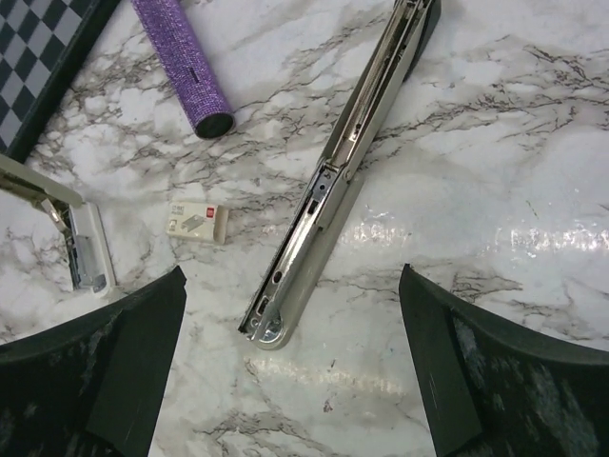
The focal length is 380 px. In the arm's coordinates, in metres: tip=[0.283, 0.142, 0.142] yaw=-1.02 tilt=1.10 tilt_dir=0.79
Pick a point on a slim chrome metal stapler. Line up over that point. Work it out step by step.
Slim chrome metal stapler: at (282, 295)
Spot straight below the gripper: (377, 286)
Gap right in the picture ≈ -0.062 m
Gap up in the picture ≈ -0.005 m
Picture right, in the arm's axes = (cos(yaw), sin(yaw)) = (cos(-1.02), sin(-1.02)) = (0.523, -0.852)
Picture up, in the arm's axes = (-sin(yaw), cos(yaw)) = (0.852, 0.523)
Move = gap right × picture right + gap up × picture up = -0.062 × (0.523, -0.852) + (-0.005) × (0.852, 0.523) = (-0.037, 0.050) m
Goal = tip + move = (0.283, 0.142) + (-0.037, 0.050) = (0.246, 0.192) m
Length of the move = √((-0.037)² + 0.050²) = 0.062 m
Lined up already (within 0.02 m)? 0.062 ≥ 0.02, so no
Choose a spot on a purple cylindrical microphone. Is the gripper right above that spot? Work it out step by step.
Purple cylindrical microphone: at (167, 28)
Spot straight below the gripper: (377, 286)
Gap right in the picture ≈ -0.167 m
Gap up in the picture ≈ 0.231 m
Picture right, in the arm's axes = (cos(yaw), sin(yaw)) = (cos(-1.02), sin(-1.02)) = (0.523, -0.852)
Picture up, in the arm's axes = (-sin(yaw), cos(yaw)) = (0.852, 0.523)
Move = gap right × picture right + gap up × picture up = -0.167 × (0.523, -0.852) + 0.231 × (0.852, 0.523) = (0.109, 0.263) m
Goal = tip + move = (0.283, 0.142) + (0.109, 0.263) = (0.392, 0.405) m
Length of the move = √(0.109² + 0.263²) = 0.285 m
Lined up (within 0.02 m)? 0.285 ≥ 0.02, so no
